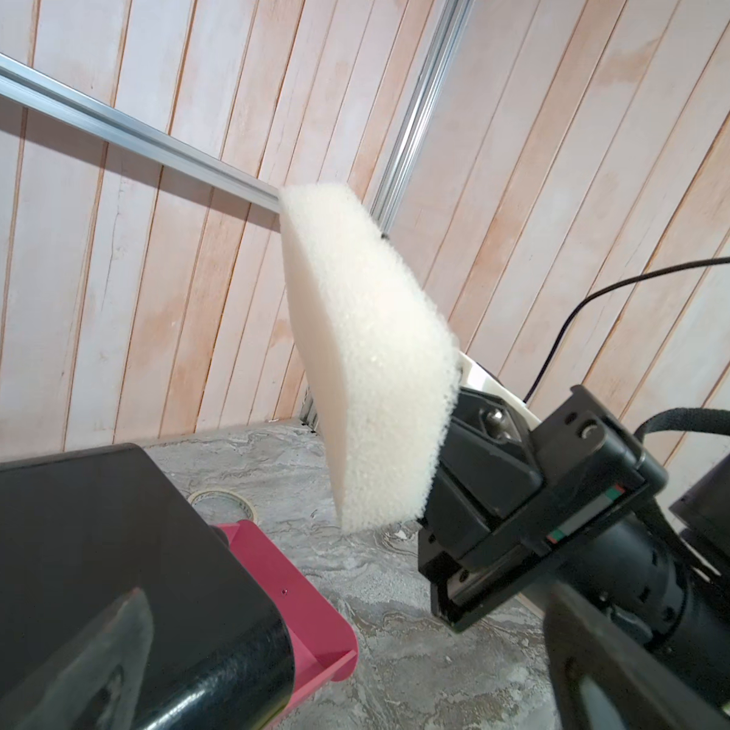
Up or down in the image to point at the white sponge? I'd say up.
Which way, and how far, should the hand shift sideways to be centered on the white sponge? Estimate: 0.6 cm right.
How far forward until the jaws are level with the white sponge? 2.4 cm along the approach axis.
